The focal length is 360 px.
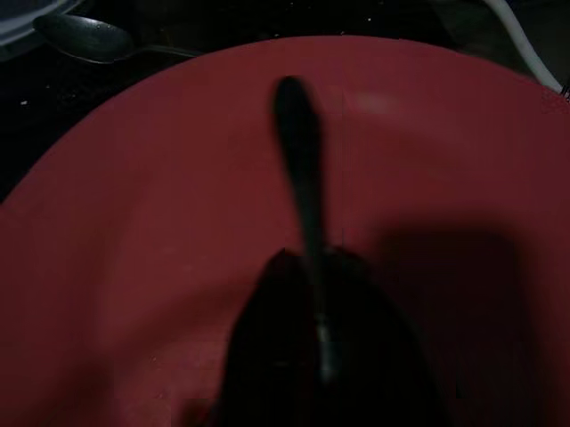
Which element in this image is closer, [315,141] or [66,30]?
[315,141]

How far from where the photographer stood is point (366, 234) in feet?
0.38

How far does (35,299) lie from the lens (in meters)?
0.10

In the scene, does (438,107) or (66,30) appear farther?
(66,30)

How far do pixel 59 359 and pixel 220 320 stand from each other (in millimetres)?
44

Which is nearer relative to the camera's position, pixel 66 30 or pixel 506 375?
pixel 506 375

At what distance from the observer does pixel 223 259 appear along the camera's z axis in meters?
0.12

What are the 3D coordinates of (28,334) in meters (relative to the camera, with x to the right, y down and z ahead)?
(-0.070, 0.032, 0.097)

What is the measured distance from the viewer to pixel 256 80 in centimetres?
12.7

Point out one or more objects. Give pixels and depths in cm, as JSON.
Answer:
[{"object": "dark utensil", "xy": [299, 141], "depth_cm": 12.5}]

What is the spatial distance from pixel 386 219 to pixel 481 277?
0.106ft

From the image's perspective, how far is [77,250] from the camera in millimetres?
110

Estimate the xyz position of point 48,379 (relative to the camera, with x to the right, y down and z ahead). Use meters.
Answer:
(-0.063, 0.043, 0.095)

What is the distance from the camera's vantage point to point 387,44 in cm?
12.6

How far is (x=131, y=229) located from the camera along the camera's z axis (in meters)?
0.12

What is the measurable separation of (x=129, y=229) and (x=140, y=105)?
4.6 cm

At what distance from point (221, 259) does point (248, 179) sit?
0.03 m

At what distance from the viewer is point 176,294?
0.11 metres
